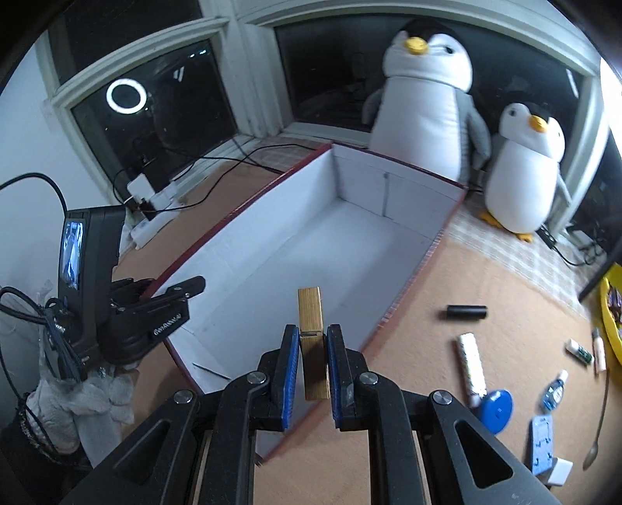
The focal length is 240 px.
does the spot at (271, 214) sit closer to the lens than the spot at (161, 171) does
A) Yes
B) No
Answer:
A
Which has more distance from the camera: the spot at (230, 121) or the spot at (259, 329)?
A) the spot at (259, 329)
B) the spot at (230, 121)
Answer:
B
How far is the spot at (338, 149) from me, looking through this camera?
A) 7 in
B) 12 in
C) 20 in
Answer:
B
